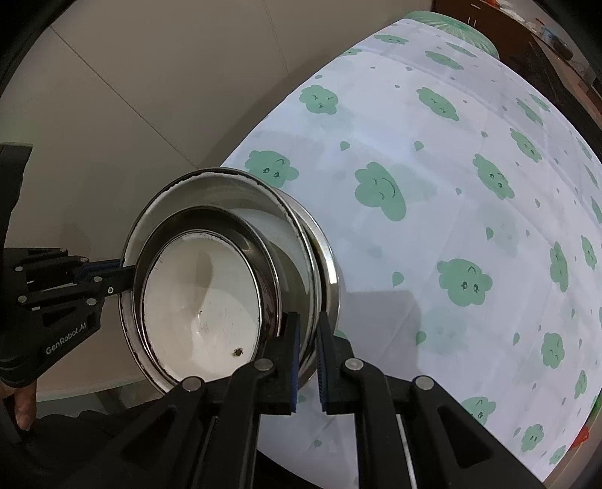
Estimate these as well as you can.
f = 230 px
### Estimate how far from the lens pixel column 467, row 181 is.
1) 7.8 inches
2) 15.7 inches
1

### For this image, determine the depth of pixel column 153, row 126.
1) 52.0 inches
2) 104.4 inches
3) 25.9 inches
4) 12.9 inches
4

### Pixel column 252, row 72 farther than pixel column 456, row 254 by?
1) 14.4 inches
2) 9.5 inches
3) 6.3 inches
2

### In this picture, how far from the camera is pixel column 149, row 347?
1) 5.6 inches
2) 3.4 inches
1

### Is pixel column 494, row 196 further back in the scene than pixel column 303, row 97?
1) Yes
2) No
2

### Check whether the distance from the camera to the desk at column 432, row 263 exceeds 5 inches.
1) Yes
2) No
1

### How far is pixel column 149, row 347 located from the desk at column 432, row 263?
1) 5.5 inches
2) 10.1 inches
2

